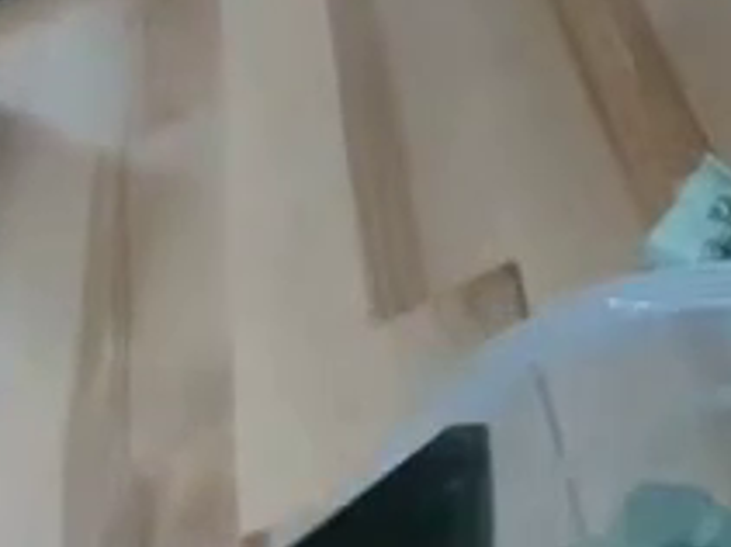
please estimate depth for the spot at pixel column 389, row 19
Around 14.7 inches.

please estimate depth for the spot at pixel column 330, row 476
Around 11.1 inches.

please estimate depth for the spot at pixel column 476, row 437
Around 4.1 inches.

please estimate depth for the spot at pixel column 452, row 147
Around 12.7 inches.

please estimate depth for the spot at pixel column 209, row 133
Around 15.5 inches.

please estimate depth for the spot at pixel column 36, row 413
Around 14.1 inches.

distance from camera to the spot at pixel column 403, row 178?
Approximately 12.8 inches.

